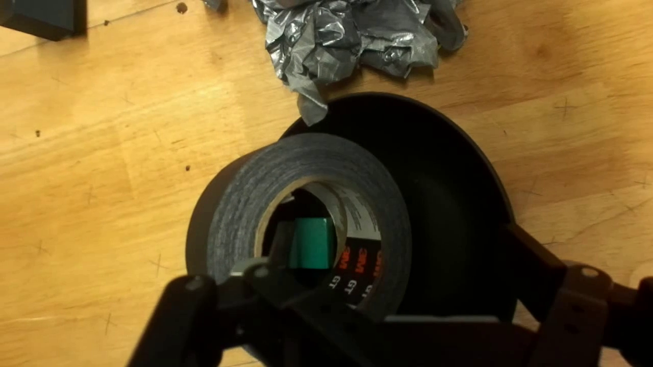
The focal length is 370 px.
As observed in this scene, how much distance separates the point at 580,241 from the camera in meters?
0.27

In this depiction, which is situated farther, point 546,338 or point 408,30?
point 408,30

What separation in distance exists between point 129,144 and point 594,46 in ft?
1.21

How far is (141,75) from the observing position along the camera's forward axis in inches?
12.44

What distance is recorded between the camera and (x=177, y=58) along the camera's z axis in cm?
31.2

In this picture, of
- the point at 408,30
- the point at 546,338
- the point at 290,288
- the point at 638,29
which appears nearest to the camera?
the point at 546,338

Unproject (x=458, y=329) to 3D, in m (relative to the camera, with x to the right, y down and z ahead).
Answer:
(0.032, 0.036, 0.093)

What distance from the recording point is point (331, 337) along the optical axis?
8.1 centimetres

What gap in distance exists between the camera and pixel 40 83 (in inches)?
12.95

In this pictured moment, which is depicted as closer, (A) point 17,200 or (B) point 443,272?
(B) point 443,272

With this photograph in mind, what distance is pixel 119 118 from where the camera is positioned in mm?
318

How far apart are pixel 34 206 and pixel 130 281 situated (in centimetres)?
11.1

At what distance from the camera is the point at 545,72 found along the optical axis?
27.3 centimetres

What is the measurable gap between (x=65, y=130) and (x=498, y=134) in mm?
357

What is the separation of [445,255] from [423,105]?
0.360 feet

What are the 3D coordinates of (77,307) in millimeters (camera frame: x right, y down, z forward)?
(-215, 105, 321)

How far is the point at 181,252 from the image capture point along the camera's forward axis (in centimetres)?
30.9

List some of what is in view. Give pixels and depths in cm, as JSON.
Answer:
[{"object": "desk", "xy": [102, 179], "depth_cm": 32.0}, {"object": "black bowl", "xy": [449, 204], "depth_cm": 27.3}]
